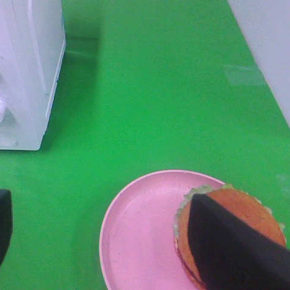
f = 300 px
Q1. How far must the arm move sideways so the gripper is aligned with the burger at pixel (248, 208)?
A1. For the burger at pixel (248, 208): 14.1 centimetres right.

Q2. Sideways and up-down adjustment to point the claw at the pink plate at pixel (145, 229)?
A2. Jog 5.7 centimetres right and 17.6 centimetres down.

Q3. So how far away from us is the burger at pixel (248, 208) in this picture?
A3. I'd estimate 29.0 centimetres.

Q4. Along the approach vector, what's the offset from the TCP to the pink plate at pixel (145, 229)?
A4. About 20.9 centimetres.

